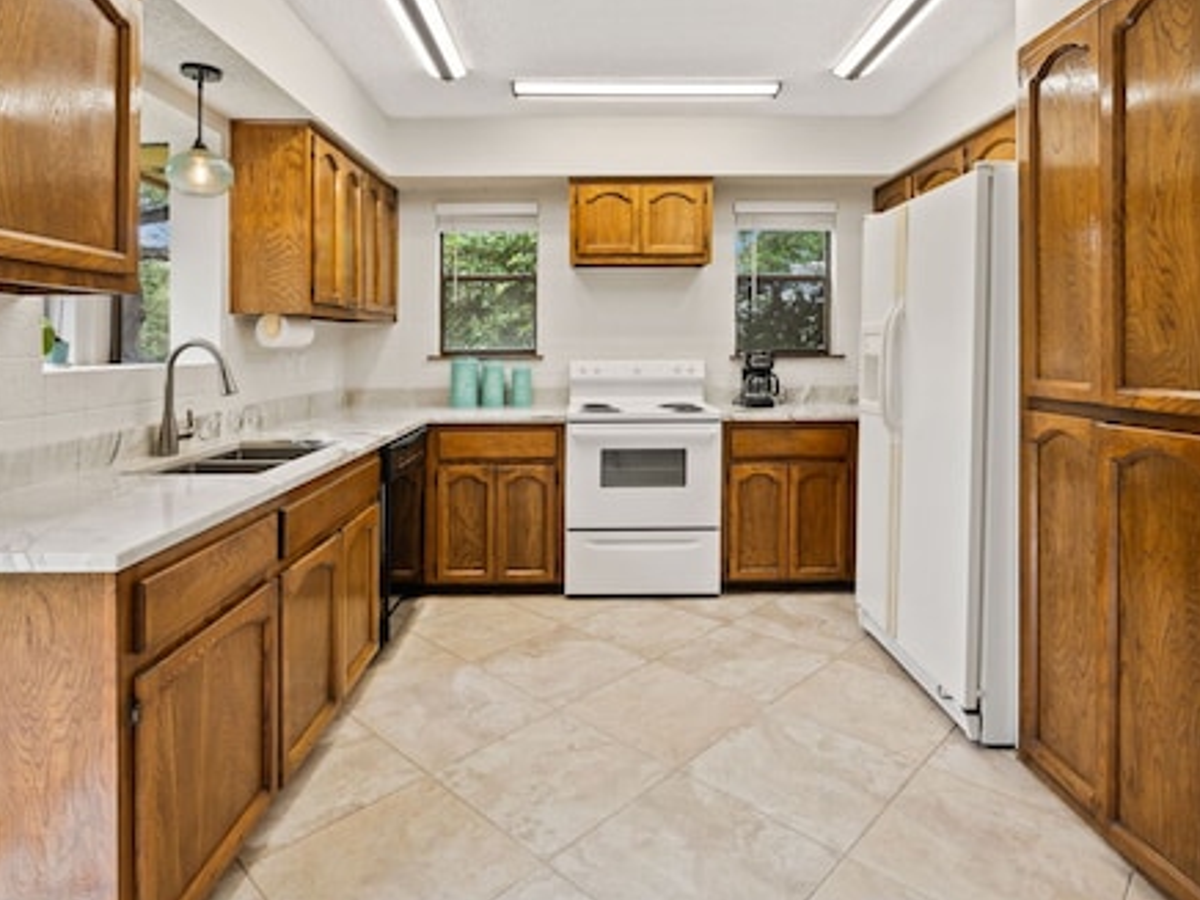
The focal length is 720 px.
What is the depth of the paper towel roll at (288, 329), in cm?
313.7
